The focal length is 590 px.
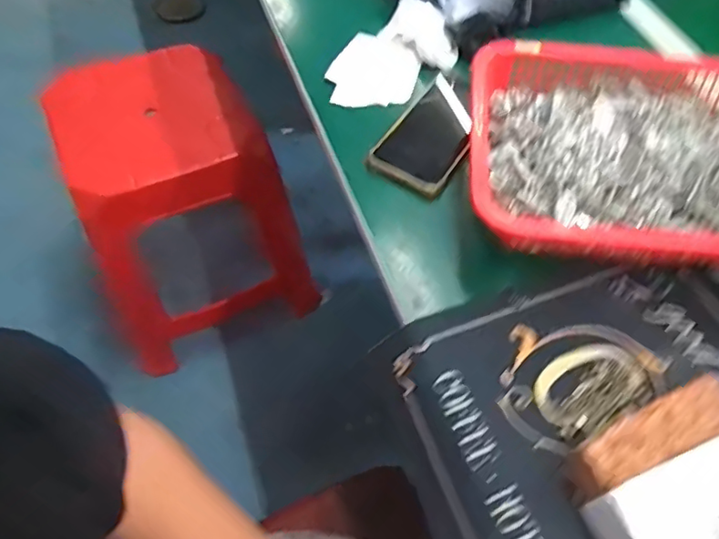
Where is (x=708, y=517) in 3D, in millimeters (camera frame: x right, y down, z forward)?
(203, 144, 326)

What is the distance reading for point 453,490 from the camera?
1.297 feet

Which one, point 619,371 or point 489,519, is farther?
point 619,371

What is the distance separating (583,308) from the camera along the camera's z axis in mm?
454

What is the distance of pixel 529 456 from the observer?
1.295ft

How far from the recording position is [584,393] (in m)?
0.41

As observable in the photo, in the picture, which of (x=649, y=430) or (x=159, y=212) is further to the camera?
(x=159, y=212)

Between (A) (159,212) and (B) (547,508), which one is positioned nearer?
(B) (547,508)

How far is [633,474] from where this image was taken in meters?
0.34

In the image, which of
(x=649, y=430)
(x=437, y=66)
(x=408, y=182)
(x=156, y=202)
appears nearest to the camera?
(x=649, y=430)

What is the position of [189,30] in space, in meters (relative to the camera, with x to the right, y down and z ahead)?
(-0.557, -0.794, 1.984)

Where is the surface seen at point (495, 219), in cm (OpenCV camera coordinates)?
(10.6, -3.8, 44.4)

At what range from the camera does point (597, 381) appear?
1.372ft

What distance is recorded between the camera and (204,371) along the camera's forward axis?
127.0cm

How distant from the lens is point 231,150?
36.09 inches

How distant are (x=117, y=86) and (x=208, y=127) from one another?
144mm

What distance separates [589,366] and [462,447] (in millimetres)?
115

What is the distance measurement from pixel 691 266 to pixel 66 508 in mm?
463

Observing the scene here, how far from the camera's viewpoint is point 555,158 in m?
0.47

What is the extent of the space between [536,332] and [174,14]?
1902mm

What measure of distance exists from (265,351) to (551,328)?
89.7cm

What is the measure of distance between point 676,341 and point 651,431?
0.376 feet

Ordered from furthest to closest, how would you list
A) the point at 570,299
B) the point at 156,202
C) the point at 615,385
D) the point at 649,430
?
the point at 156,202 > the point at 570,299 > the point at 615,385 > the point at 649,430
